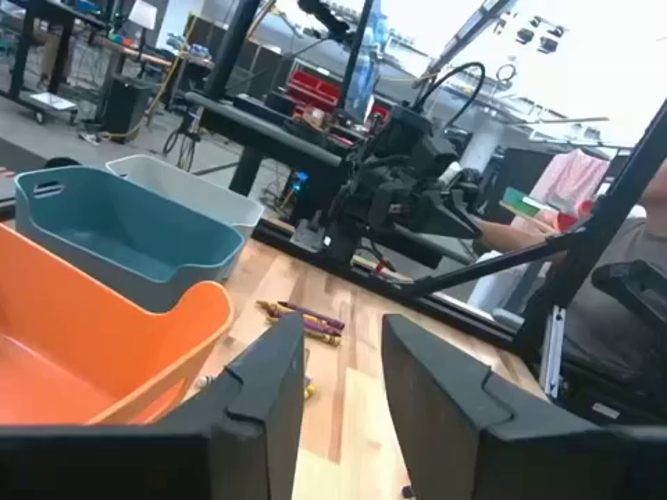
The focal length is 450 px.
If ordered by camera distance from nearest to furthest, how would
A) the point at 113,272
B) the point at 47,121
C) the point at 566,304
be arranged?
the point at 113,272 → the point at 566,304 → the point at 47,121

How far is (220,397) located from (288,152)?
41.35 inches

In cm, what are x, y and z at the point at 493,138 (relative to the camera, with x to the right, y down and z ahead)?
(153.4, -107.5, 443.8)

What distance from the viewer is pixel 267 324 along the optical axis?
510 millimetres

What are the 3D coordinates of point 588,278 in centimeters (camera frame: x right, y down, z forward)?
(45.2, 5.1, 82.8)

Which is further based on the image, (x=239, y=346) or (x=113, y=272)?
(x=239, y=346)

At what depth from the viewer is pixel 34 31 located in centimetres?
380.6

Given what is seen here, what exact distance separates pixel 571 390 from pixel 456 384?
849 mm

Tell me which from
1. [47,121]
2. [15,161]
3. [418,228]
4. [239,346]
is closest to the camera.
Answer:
[239,346]

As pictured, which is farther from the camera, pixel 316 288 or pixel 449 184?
pixel 316 288

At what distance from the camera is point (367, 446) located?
1.275 feet

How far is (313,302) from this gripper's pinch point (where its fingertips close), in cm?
52.0

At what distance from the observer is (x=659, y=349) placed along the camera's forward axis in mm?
814

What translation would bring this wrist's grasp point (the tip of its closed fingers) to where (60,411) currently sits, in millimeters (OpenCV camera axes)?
(-178, 84, 165)

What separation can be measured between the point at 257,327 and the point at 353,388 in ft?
0.40

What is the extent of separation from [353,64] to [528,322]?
2.206 feet

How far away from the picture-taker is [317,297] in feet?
2.11

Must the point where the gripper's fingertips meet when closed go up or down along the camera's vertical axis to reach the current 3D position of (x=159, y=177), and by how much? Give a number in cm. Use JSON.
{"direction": "up", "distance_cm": 12.6}

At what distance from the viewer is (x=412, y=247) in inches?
42.33

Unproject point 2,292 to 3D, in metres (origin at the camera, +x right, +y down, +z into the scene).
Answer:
(-0.241, 0.031, 0.308)

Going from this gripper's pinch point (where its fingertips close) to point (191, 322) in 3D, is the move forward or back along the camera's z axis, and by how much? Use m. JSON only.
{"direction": "forward", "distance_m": 0.163}

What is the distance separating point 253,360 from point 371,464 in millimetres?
336

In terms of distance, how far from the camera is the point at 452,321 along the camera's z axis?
2.567 feet

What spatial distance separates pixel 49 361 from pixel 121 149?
4170 mm

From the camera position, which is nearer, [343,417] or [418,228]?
[343,417]

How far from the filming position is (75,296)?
0.30 m

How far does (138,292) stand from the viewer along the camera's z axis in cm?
38.8
